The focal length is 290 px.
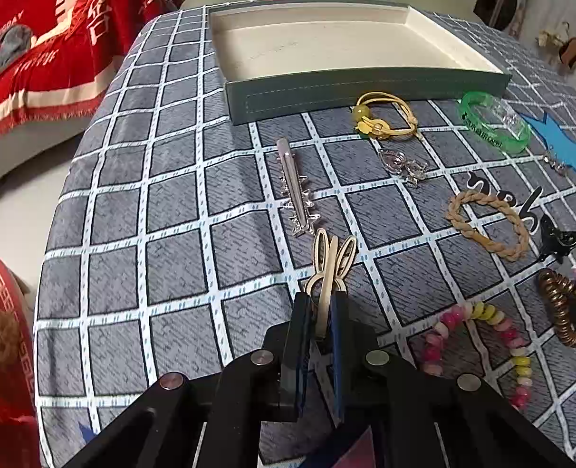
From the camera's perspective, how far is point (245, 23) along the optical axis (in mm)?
293

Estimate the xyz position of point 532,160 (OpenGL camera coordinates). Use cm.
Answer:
(21.5, 6.5, -18.7)

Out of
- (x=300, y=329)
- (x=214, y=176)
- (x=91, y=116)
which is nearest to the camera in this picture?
(x=300, y=329)

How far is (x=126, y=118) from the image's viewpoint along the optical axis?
0.205 m

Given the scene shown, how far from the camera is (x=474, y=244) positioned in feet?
0.478

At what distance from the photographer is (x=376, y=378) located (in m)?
0.071

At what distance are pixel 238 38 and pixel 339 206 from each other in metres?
0.252

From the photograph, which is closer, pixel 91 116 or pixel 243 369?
pixel 243 369

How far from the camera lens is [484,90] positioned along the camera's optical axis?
0.221m

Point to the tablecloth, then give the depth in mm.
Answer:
[175, 209], 162 mm

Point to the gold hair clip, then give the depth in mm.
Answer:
[330,263], 139 mm

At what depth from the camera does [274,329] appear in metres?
0.102

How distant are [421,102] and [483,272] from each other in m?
0.159

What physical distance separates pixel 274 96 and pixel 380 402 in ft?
0.604

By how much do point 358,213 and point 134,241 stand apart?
12.8 centimetres

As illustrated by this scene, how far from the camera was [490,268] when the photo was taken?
0.452 feet

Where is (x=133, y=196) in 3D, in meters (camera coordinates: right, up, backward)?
(-0.099, 0.022, -0.167)

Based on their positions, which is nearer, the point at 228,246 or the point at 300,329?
the point at 300,329

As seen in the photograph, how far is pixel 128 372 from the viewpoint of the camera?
116 mm
